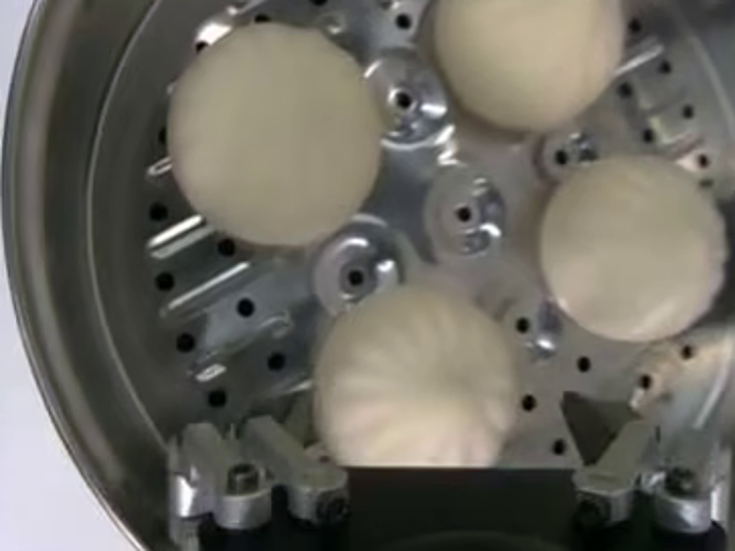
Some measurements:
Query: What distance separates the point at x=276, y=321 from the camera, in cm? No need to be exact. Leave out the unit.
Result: 26
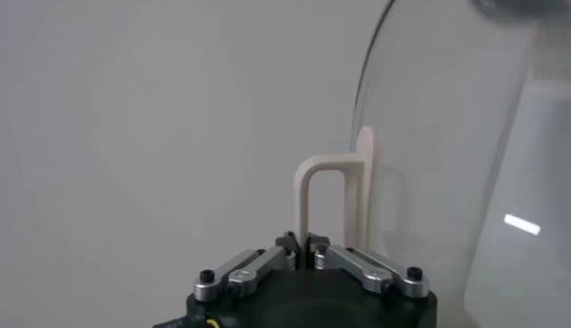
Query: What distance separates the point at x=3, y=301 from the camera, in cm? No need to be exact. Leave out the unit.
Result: 59
